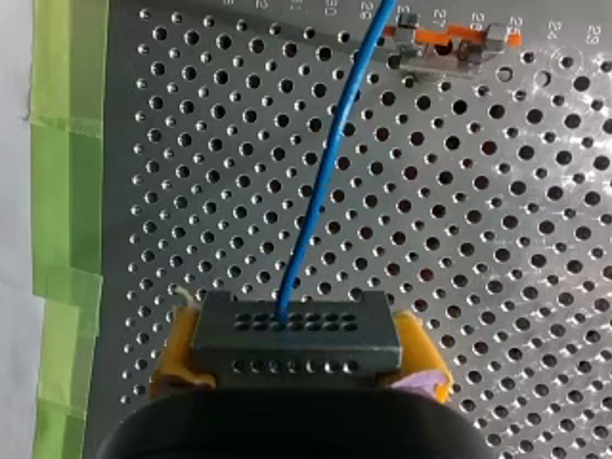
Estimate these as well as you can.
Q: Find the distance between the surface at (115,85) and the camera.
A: Looks like 35.9 centimeters.
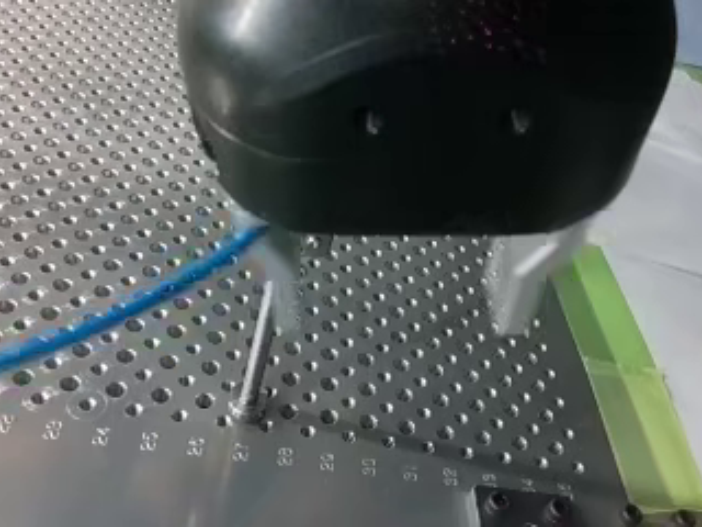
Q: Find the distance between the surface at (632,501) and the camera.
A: Looks like 33.0 centimeters.
